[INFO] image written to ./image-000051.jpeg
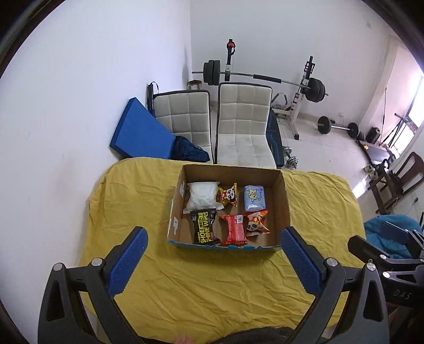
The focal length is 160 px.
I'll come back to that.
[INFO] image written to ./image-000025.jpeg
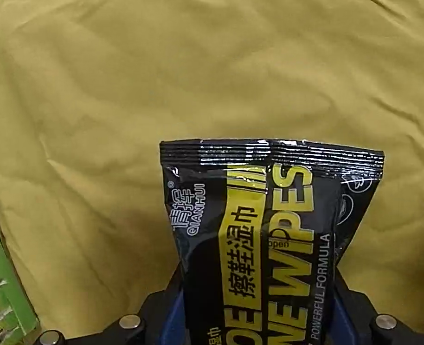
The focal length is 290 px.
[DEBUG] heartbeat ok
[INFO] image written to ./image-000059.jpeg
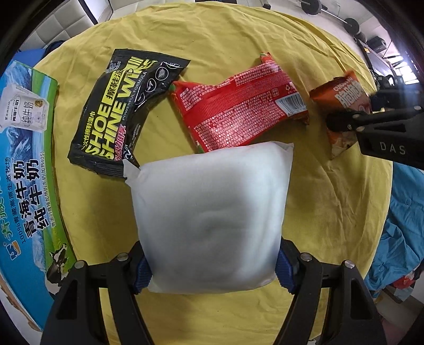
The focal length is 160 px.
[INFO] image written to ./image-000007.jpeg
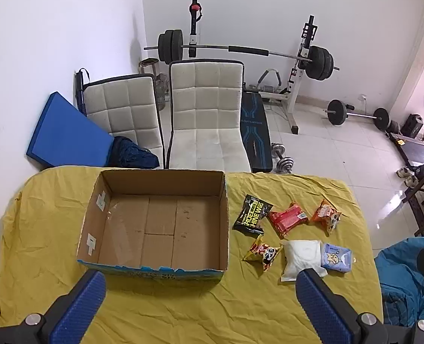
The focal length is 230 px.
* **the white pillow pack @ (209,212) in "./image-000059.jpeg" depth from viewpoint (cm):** 8
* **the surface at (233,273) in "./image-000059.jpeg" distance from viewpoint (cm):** 8
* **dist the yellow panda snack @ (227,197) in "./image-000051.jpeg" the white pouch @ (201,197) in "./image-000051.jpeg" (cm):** 9
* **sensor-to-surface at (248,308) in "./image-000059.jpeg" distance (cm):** 16
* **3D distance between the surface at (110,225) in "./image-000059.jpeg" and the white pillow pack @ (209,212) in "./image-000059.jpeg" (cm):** 12
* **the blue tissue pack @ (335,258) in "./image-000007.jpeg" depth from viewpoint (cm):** 53
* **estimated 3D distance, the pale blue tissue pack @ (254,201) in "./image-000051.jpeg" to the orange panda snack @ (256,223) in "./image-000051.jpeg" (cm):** 9
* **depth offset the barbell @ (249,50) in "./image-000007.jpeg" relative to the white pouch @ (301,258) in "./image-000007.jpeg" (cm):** 128
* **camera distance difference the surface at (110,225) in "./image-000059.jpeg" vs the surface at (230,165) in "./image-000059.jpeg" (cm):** 5
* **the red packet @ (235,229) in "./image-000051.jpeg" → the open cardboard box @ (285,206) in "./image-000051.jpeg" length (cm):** 17
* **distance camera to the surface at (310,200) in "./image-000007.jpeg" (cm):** 68
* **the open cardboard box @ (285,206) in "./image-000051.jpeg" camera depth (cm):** 46
